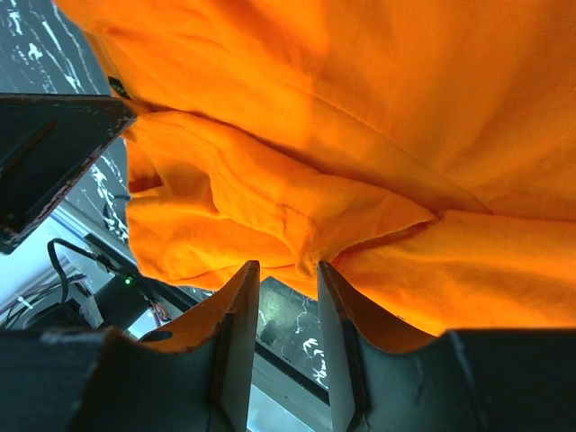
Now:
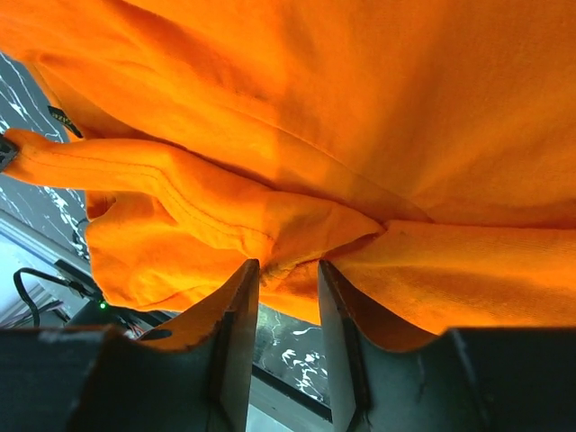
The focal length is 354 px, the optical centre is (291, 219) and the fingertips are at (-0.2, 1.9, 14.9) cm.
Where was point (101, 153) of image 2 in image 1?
[156, 126]
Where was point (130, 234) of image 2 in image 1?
[170, 209]
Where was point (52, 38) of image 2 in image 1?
[125, 9]
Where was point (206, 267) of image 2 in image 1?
[244, 248]
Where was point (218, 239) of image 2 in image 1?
[261, 220]
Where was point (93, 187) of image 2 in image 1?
[143, 160]
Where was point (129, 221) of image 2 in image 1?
[171, 197]
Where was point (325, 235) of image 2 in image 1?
[374, 222]
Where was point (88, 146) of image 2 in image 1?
[143, 119]
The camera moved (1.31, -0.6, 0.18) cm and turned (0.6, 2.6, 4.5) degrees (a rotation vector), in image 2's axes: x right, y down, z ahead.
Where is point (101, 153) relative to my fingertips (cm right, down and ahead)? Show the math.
Same point in image 1: (156, 126)
Lens distortion: small
Without the rotation = (156, 126) rotated by (-0.6, -2.6, -4.5) degrees = (131, 140)
Shift in x = 131 - 101 = 30 px
Pixels from centre = 131 - 291 = -160 px
Depth = (focal length * move right - pixels from centre * move ahead) / shift = (354 * 1.31 - (-160) * 0.18) / 30 = (463.74 - (-28.8)) / 30 = 492.54 / 30 = 16.4 cm
Right of the camera = (x - centre x) * depth / focal length = (101 - 291) * 16.4 / 354 = -8.8 cm
Down from the camera = (y - centre y) * depth / focal length = (153 - 219) * 16.4 / 354 = -3.1 cm
From the fingertips = (right, down, depth) - fingertips = (-8.8, -3.1, 16.4) - (-0.2, 1.9, 14.9) = (-8.6, -5.0, 1.5) cm
Is that point where the fingertips would close? no
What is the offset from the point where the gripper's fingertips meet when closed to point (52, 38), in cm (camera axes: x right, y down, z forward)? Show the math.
Same point in image 1: (125, 9)
Lens distortion: small
Without the rotation = (125, 9) rotated by (-0.6, -2.6, -4.5) degrees = (90, 24)
Shift in x = 90 - 52 = 38 px
Pixels from centre = 90 - 291 = -201 px
Depth = (focal length * move right - pixels from centre * move ahead) / shift = (354 * 1.31 - (-201) * 0.18) / 38 = (463.74 - (-36.18)) / 38 = 499.92 / 38 = 13.2 cm
Right of the camera ≈ -9.1 cm
Down from the camera ≈ -6.9 cm
From the fingertips = (right, down, depth) - fingertips = (-9.1, -6.9, 13.2) - (-0.2, 1.9, 14.9) = (-8.9, -8.8, -1.7) cm
Is that point where the fingertips would close? no
